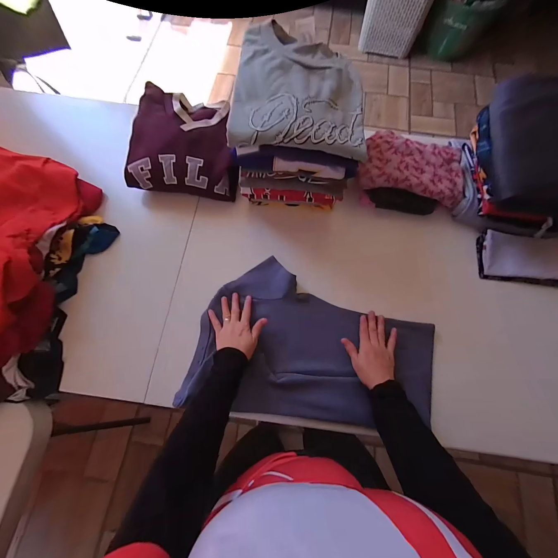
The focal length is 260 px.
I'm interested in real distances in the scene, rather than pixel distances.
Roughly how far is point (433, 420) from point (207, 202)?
93.1cm

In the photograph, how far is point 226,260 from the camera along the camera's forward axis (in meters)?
0.657

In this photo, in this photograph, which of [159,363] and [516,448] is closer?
[159,363]

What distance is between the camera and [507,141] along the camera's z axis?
0.500 meters

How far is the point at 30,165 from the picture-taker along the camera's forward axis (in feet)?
1.925

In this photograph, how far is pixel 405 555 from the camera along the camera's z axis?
0.175 metres

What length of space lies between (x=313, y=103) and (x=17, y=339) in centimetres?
67.7

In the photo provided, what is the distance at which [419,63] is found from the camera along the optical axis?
71.44 inches

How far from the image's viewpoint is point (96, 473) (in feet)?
3.514

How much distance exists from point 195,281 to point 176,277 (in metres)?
0.046

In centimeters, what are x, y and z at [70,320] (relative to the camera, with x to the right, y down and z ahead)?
(-44.3, 8.8, 54.7)

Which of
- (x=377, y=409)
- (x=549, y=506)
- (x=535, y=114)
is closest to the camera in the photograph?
(x=377, y=409)

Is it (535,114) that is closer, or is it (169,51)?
(535,114)

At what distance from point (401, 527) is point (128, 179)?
0.722 metres

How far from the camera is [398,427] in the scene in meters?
0.421

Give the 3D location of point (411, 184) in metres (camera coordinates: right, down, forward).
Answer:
(0.288, -0.206, 0.560)

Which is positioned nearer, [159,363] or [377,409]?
[377,409]

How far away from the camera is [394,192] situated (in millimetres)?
588

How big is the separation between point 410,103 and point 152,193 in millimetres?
1861

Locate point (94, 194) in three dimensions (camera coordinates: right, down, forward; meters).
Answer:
(-0.448, -0.205, 0.624)

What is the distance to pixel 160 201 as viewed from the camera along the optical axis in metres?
0.629

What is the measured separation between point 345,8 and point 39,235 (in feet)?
8.908

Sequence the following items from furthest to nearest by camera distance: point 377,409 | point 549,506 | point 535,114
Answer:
point 549,506 > point 535,114 > point 377,409
